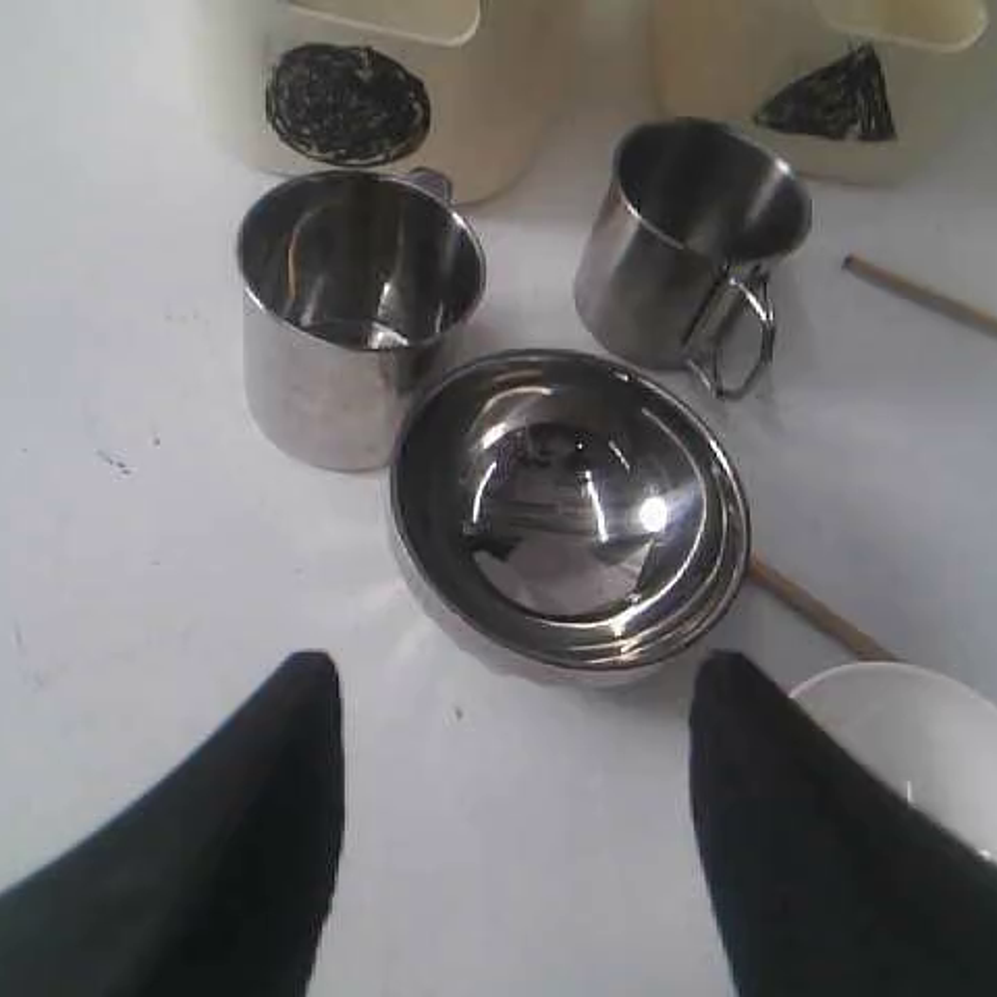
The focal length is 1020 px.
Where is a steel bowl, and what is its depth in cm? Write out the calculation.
Pixel: (570, 509)
Edge pixels: (391, 516), (748, 516)
Apparent size = 748 − 391 = 357 px
Actual size ≈ 11.4 cm
Distance = focal length × actual size / apparent size = 1020 × 11.4 / 357 = 32.6 cm
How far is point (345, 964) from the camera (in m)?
0.289
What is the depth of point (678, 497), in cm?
34.0
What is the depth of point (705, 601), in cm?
31.2
